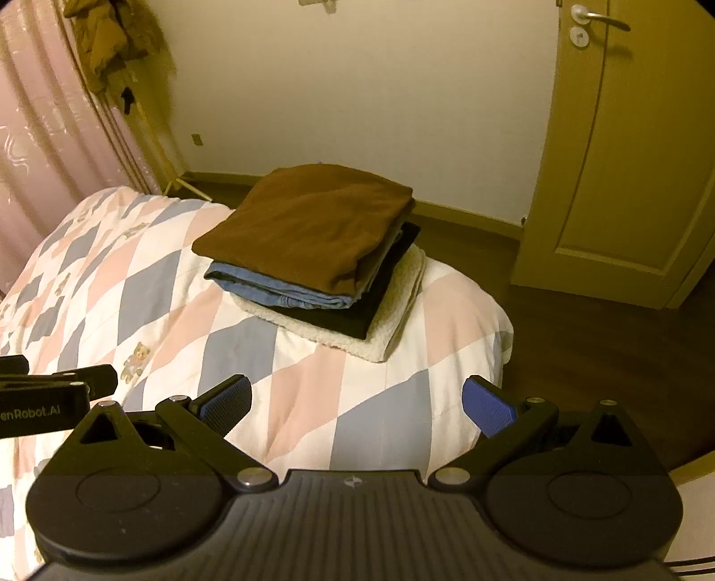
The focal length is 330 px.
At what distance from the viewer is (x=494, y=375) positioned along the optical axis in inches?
18.68

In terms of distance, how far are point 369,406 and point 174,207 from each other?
2.337 ft

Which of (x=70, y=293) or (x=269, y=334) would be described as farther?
(x=70, y=293)

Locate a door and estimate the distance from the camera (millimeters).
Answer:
[625, 179], 734 millimeters

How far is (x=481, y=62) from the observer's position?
0.905 meters

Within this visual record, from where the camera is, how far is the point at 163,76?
146.2 cm

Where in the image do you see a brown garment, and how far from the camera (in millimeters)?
(307,228), 427 millimeters

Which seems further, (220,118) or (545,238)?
(220,118)

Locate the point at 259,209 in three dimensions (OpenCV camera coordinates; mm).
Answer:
(-141, -149, 486)

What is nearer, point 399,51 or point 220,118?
point 399,51

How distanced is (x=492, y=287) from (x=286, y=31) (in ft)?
4.633

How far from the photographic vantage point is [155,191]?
1.906 meters

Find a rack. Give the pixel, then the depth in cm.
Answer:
(156, 138), 169.1 cm

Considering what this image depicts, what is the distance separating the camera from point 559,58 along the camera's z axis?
22.60 inches

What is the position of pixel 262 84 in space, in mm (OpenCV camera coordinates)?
(-445, -1105, 1360)

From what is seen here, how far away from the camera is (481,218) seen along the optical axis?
1440 mm

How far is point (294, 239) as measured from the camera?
16.55 inches

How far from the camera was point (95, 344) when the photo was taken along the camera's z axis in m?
0.549

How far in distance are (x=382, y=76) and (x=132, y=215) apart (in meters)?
1.063

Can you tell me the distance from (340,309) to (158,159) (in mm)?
2161
